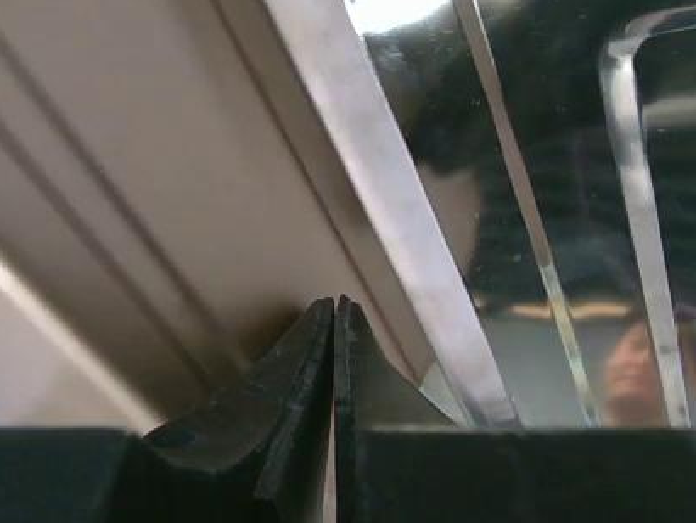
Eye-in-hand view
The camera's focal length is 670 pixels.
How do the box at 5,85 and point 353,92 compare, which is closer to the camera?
The box at 5,85.
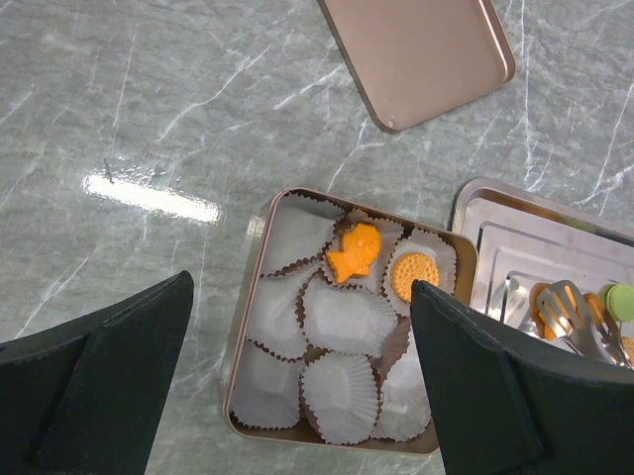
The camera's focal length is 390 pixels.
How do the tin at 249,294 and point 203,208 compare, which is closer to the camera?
The tin at 249,294.
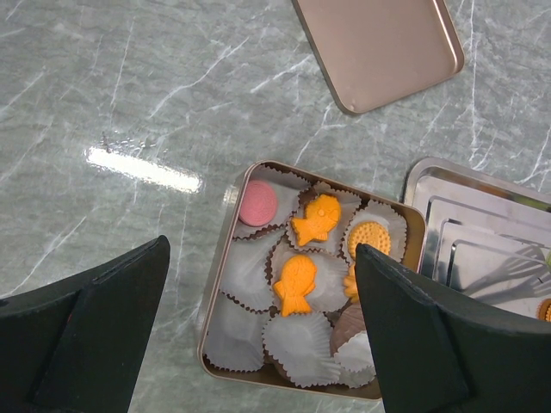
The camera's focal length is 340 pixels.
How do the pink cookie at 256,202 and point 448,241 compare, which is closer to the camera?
The pink cookie at 256,202.
